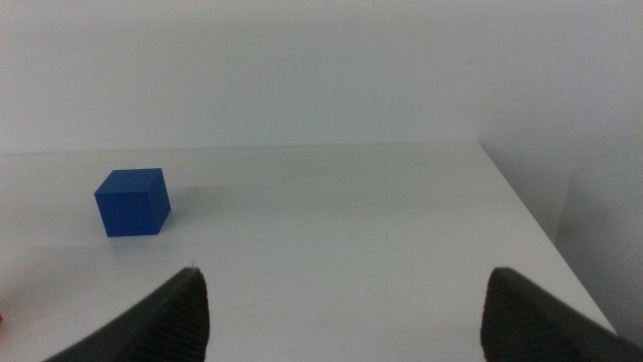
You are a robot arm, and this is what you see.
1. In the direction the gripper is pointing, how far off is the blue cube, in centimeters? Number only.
30.1
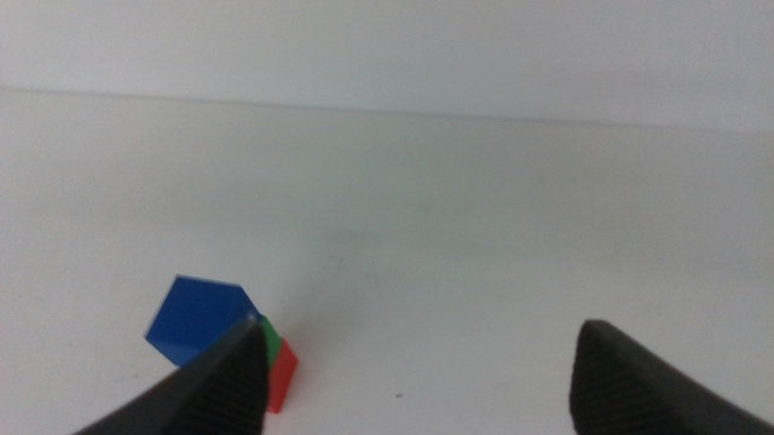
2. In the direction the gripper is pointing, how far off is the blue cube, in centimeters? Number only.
23.1
